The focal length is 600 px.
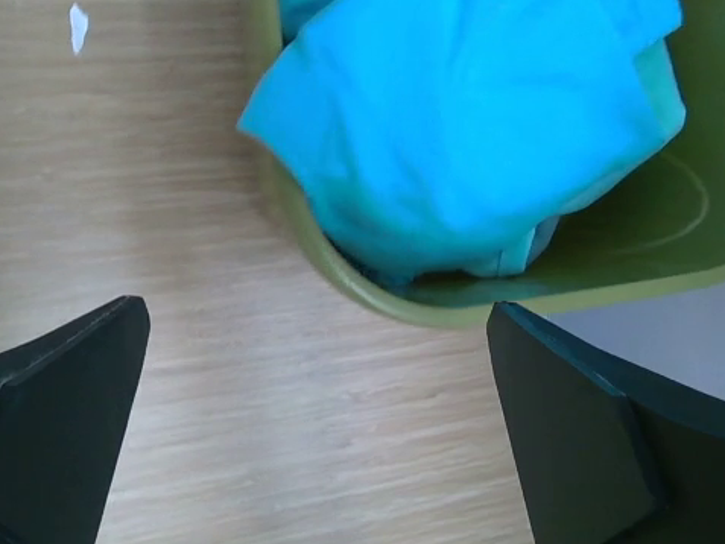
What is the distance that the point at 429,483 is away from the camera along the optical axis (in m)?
0.443

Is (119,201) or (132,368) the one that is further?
(119,201)

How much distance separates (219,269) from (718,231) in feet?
0.939

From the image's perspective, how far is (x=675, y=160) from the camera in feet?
1.204

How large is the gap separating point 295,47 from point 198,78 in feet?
0.601

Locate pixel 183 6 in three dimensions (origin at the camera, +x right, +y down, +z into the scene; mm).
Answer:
(-114, -169, 363)

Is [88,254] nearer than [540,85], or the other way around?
[540,85]

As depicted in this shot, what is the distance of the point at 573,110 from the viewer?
276mm

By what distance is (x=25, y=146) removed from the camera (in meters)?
0.337

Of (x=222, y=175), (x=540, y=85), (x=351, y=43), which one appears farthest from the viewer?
(x=222, y=175)

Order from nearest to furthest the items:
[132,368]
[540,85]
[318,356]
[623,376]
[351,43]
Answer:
[623,376] < [132,368] < [351,43] < [540,85] < [318,356]

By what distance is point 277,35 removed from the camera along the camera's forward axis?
21.7 centimetres

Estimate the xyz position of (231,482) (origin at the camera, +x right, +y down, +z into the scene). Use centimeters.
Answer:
(-8.6, 13.8, 39.3)

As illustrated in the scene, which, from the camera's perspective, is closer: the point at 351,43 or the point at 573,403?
the point at 573,403

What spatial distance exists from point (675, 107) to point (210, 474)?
353 mm

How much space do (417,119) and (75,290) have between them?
9.35 inches

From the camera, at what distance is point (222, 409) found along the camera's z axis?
0.388m

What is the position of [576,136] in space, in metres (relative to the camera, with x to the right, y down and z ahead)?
(0.101, -0.064, 0.283)

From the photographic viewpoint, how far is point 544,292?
268 mm

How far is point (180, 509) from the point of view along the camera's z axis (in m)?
0.382

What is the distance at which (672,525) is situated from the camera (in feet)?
0.249

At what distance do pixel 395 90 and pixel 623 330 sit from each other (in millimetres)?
286

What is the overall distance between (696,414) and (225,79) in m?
0.353
